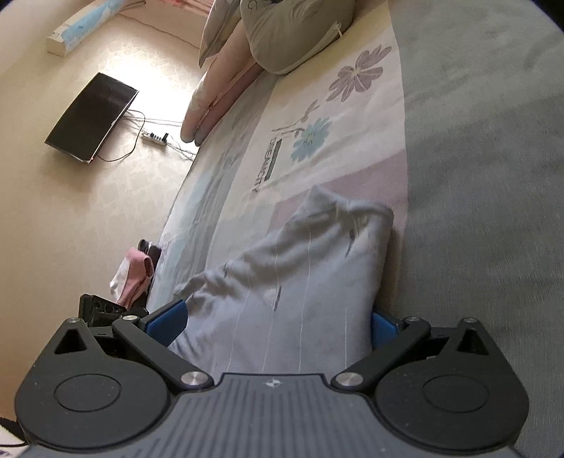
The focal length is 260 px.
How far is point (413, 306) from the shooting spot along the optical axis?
11.5 cm

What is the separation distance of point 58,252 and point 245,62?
158.4 cm

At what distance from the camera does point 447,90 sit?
13.8 cm

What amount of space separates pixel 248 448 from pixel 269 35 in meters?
0.645

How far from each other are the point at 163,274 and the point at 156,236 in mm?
1074

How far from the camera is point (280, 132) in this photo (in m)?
0.385

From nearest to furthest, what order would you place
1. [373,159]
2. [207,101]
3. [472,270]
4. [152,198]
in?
[472,270]
[373,159]
[207,101]
[152,198]

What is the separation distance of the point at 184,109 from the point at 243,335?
7.138 feet

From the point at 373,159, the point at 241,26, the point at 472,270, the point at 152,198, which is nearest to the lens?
the point at 472,270

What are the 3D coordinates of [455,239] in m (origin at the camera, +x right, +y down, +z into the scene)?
(0.089, -0.001, 0.107)

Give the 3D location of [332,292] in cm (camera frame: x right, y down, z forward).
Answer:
(3.6, 3.0, 15.6)

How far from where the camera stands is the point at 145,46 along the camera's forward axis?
1709 mm

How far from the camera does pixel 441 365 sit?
5.4cm

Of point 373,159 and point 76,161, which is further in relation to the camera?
point 76,161

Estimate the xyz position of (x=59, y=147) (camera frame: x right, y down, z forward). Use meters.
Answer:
(-1.447, -0.637, 1.234)

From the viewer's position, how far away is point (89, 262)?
141.4cm

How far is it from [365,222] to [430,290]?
58 mm

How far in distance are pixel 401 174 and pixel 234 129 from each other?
2.081 feet

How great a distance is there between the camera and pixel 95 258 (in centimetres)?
144.5

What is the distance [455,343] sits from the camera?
0.062 m

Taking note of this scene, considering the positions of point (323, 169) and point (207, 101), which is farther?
point (207, 101)

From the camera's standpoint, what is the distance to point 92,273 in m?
1.420
